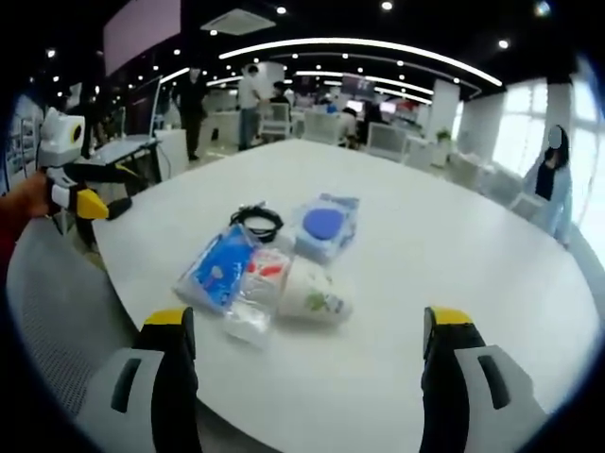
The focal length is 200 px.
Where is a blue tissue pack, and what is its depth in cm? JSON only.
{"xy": [326, 221], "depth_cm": 41.3}
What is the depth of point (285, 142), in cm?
109.9
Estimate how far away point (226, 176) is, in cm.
60.6
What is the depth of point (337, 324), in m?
0.23
